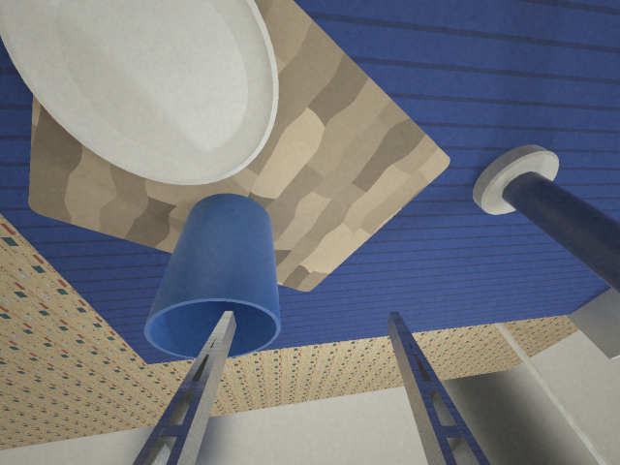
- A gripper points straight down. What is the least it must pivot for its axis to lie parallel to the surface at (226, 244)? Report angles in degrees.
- 1°
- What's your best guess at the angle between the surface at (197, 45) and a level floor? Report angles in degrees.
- 0°
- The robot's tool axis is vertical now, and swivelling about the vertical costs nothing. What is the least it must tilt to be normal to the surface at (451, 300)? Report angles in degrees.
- 0°
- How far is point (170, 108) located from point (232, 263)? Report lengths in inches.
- 5.4 inches
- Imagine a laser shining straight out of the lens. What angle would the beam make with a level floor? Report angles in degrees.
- 47°
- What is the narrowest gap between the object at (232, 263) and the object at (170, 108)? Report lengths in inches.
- 0.8 inches
